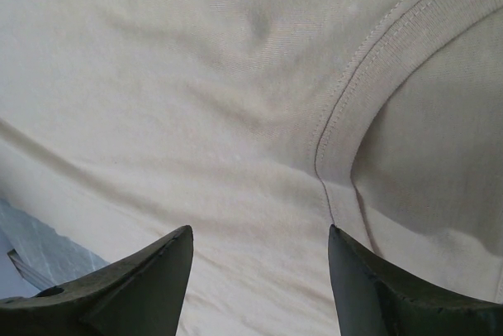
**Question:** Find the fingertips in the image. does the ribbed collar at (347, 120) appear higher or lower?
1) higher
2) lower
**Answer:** 1

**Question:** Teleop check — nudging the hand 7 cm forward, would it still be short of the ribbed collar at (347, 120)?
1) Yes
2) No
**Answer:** 2

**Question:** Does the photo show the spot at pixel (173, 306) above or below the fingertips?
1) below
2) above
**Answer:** 1

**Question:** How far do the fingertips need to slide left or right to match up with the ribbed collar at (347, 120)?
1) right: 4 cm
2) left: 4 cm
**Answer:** 1

